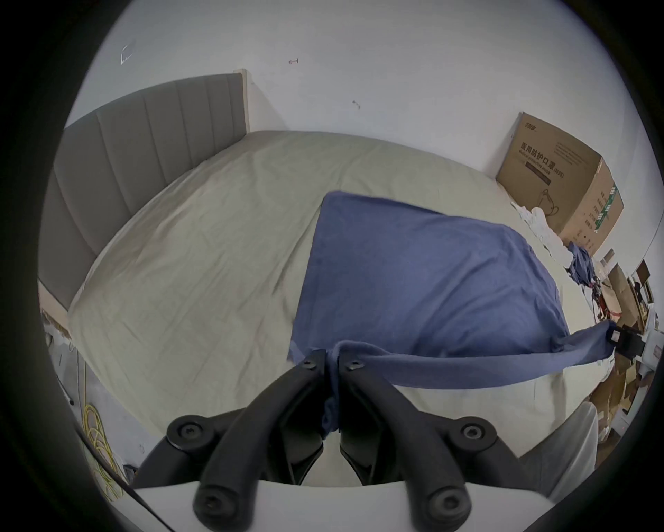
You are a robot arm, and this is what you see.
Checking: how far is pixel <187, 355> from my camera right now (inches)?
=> about 7.2 in
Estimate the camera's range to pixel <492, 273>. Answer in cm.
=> about 30.5 cm
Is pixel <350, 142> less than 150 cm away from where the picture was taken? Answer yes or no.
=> yes
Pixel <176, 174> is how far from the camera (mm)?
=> about 484 mm
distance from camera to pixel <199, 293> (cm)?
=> about 24.0 cm
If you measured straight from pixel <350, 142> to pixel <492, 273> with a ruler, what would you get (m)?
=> about 0.747 m
